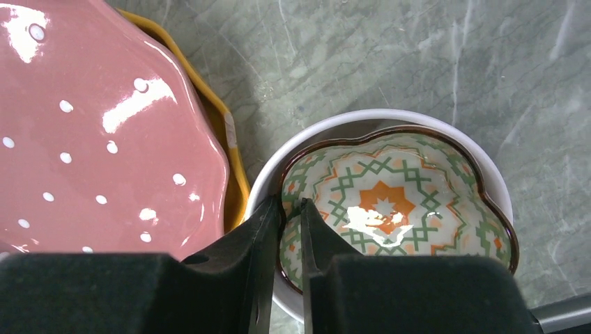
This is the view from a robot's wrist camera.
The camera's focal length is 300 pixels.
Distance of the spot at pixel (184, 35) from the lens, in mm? 167
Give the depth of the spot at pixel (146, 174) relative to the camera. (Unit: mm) 166
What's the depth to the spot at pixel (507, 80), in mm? 151
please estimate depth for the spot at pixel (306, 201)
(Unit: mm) 133
